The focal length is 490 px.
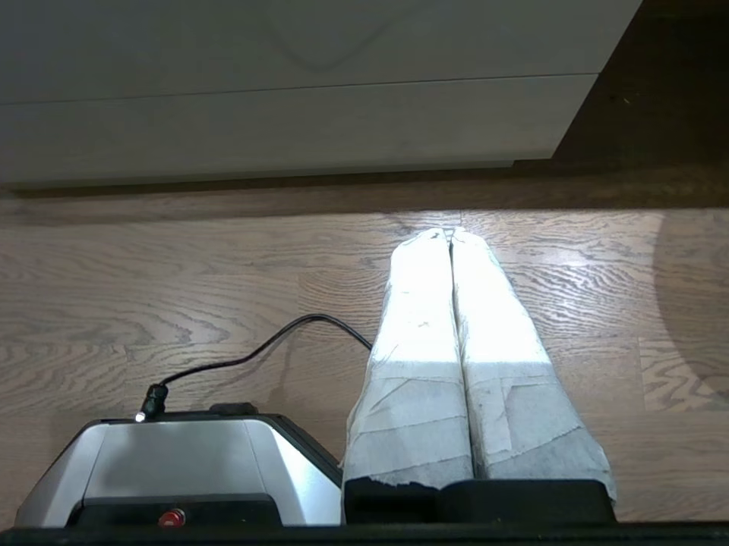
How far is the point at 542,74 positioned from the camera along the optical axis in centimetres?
56.3

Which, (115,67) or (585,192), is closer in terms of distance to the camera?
(115,67)

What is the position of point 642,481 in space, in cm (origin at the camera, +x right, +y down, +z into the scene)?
(46.3, 35.0, 77.2)

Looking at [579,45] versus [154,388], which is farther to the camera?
[154,388]

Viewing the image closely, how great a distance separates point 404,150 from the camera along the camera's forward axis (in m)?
0.777

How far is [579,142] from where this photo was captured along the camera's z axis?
896 mm

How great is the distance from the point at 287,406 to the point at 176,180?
1.530ft

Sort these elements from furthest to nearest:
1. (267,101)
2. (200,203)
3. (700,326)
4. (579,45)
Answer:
(200,203) > (700,326) > (267,101) > (579,45)

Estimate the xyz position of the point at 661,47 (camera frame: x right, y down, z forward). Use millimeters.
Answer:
(585, -446, 910)

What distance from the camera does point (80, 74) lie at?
586mm

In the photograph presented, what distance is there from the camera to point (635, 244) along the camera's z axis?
846 mm

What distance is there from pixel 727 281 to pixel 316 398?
762mm

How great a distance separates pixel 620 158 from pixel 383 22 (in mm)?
608

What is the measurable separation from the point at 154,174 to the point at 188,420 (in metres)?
0.460

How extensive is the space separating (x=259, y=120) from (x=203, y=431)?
1.372ft

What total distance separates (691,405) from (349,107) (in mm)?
741

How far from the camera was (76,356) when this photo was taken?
951mm

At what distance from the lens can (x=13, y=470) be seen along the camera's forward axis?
925mm

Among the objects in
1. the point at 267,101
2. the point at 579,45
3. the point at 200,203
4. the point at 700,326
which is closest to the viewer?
the point at 579,45

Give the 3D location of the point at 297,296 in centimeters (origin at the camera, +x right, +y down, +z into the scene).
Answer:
(-12.2, 4.3, 91.5)

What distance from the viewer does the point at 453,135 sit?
72.5 centimetres

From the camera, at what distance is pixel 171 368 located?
0.920m
